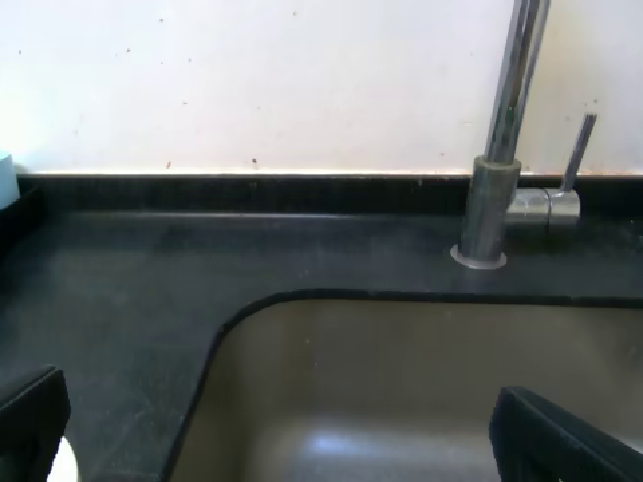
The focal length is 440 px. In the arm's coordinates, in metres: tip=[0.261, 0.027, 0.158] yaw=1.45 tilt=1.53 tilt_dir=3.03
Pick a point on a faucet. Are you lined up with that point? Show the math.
Faucet: pixel (500, 205)
Where the gripper would land if lowered straight down: below the image
Gap right in the image ≈ 0.171 m
Gap up in the image ≈ 0.270 m
Image right, in the arm's axes = (cos(yaw), sin(yaw)) = (cos(1.45), sin(1.45)) = (0.121, 0.993)
Image up, in the arm's axes = (-sin(yaw), cos(yaw)) = (-0.993, 0.121)
Move = gap right × image right + gap up × image up = 0.171 × (0.121, 0.993) + 0.270 × (-0.993, 0.121) = (-0.247, 0.202) m
Target = tip + move = (0.261, 0.027) + (-0.247, 0.202) = (0.014, 0.229) m
Distance to move = √((-0.247)² + 0.202²) = 0.319 m
Lined up (within 0.02 m)? 0.319 ≥ 0.02, so no
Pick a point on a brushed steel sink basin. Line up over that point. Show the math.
Brushed steel sink basin: pixel (351, 387)
Where the gripper would land if lowered straight down: below the image
Gap right in the image ≈ 0.041 m
Gap up in the image ≈ 0.215 m
Image right, in the arm's axes = (cos(yaw), sin(yaw)) = (cos(1.45), sin(1.45)) = (0.121, 0.993)
Image up, in the arm's axes = (-sin(yaw), cos(yaw)) = (-0.993, 0.121)
Move = gap right × image right + gap up × image up = 0.041 × (0.121, 0.993) + 0.215 × (-0.993, 0.121) = (-0.209, 0.067) m
Target = tip + move = (0.261, 0.027) + (-0.209, 0.067) = (0.052, 0.094) m
Distance to move = √((-0.209)² + 0.067²) = 0.219 m
Lined up to begin with (within 0.02 m)? 0.219 ≥ 0.02, so no
